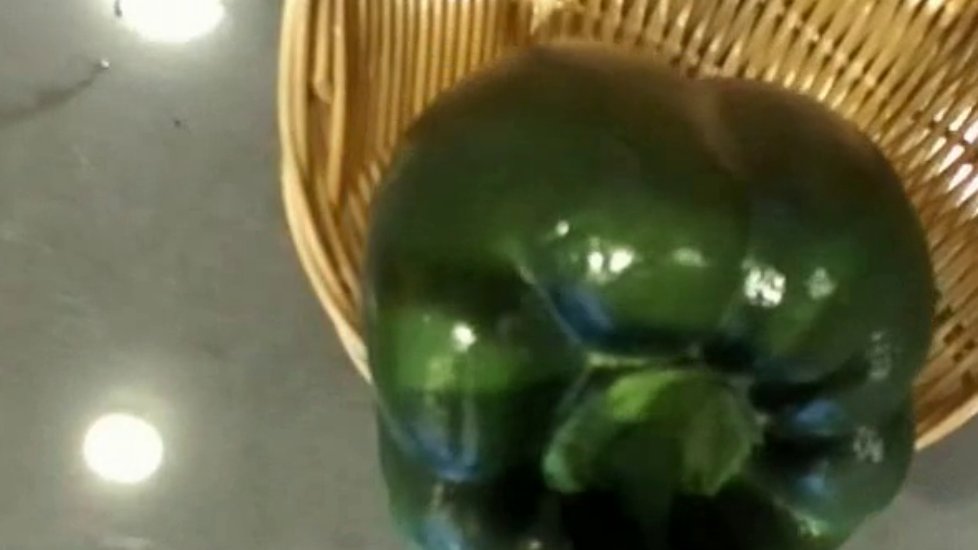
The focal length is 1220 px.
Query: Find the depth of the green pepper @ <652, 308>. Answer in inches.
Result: ~5.8 inches
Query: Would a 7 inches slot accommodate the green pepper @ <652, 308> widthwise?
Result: Yes
